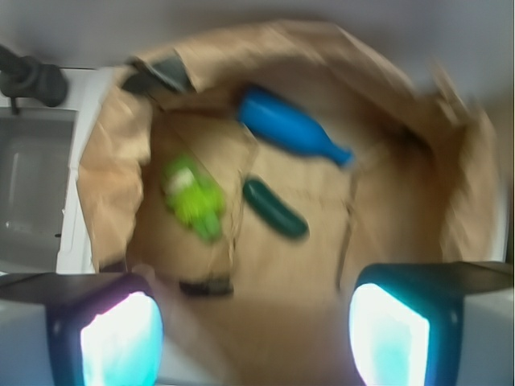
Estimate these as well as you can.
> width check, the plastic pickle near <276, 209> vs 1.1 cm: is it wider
Yes
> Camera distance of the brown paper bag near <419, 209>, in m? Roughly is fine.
0.24 m, roughly.
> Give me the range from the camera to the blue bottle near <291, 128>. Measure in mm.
About 235 mm.
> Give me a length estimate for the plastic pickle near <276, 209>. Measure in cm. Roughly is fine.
Looks like 7 cm.
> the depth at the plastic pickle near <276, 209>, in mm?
238 mm, roughly.
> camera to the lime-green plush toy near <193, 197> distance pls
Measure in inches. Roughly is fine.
The lime-green plush toy near <193, 197> sits about 9 in away.
